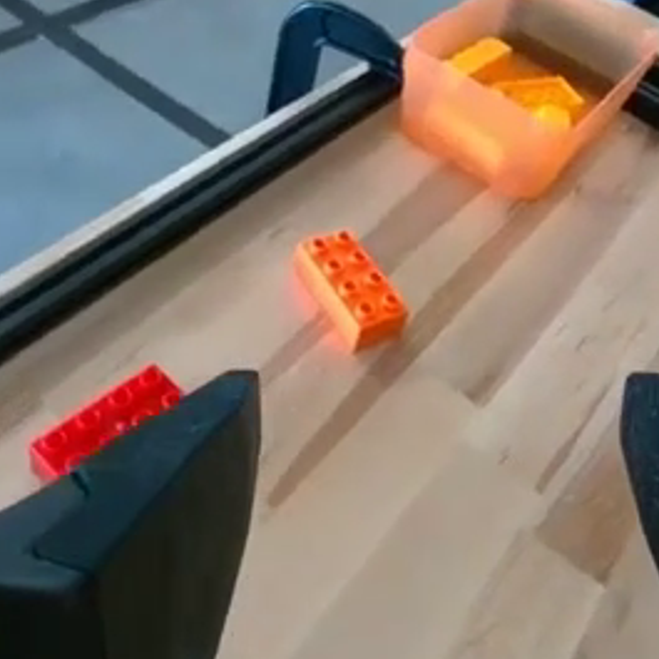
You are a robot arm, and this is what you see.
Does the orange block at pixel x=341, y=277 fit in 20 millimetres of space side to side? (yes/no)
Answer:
no
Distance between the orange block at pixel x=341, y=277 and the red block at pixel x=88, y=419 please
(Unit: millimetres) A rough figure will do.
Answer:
About 145 millimetres.
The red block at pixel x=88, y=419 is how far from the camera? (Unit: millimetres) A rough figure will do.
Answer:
Maybe 331 millimetres.
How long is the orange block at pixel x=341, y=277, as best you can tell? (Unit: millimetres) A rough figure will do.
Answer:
I'd guess 68 millimetres.
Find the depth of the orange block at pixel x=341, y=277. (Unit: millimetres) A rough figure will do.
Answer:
419 millimetres, roughly.
